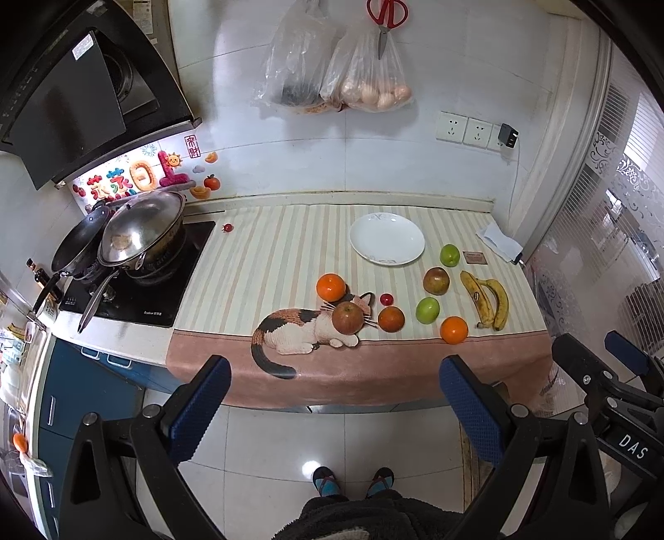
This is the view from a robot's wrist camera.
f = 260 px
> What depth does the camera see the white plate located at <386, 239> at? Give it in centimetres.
About 69.7 centimetres.
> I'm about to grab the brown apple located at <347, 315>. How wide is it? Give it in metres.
About 0.065 metres, judging by the image.
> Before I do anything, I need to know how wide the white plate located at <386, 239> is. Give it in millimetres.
The white plate located at <386, 239>: about 209 millimetres.
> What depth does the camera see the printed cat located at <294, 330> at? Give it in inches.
Close to 21.3 inches.
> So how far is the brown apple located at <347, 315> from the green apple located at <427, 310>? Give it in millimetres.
Estimated: 173 millimetres.
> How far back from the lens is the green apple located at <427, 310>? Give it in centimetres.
Approximately 51.2 centimetres.
